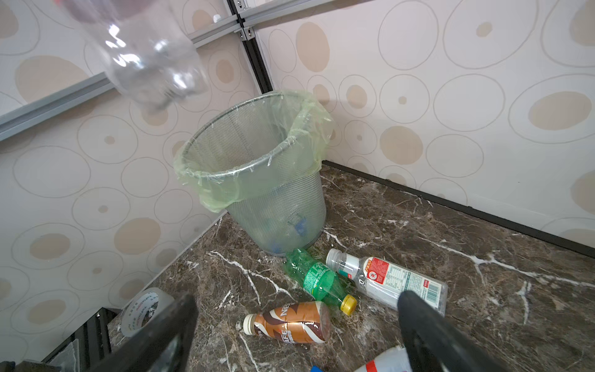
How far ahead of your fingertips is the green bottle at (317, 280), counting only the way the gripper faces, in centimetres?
21 centimetres from the fingertips.
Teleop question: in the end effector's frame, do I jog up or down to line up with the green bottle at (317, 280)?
In the gripper's frame, the vertical direction toward the green bottle at (317, 280) is down.
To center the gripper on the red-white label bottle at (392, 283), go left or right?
Right, I think.
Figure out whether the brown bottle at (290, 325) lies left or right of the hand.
Left.
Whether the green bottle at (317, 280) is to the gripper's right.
Yep.
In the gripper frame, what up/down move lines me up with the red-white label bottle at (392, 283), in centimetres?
The gripper should go 21 centimetres down.
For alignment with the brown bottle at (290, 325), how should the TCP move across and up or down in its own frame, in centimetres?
It's 1 centimetre left and 27 centimetres down in the gripper's frame.
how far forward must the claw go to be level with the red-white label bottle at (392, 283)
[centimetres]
18 centimetres.
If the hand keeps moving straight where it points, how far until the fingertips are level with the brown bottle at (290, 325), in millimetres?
154 millimetres along the approach axis.
